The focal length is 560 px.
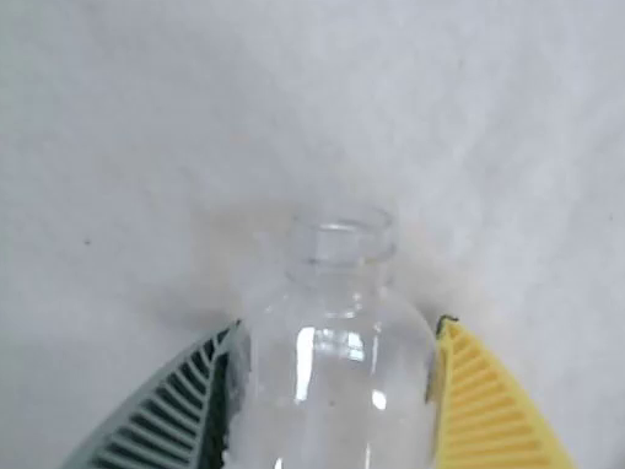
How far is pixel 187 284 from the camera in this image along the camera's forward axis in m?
0.127

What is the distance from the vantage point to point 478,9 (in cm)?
10.6

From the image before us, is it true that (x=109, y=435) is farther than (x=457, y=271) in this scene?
No

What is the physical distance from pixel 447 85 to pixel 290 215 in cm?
4.1

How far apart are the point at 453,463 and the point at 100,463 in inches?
2.18

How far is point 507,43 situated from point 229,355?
82mm

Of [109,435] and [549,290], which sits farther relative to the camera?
[549,290]

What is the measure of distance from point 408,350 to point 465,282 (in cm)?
2.3

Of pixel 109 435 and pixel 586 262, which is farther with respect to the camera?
pixel 586 262

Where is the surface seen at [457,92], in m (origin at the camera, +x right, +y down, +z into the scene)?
(0.029, -0.028, 0.112)

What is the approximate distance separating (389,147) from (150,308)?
66 mm

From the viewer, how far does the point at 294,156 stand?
11.6cm

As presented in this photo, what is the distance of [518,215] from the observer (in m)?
0.121

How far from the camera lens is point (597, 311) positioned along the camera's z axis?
0.132 meters

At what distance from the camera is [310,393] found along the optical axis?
111 mm

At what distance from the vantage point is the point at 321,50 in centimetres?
10.8

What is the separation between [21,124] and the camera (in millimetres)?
111

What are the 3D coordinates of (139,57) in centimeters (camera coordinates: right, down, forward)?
(-3.3, -3.4, 10.7)

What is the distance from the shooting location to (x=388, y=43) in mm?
108

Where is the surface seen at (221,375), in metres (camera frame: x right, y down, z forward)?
(-0.018, 0.028, 0.110)

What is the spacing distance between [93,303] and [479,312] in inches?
3.55
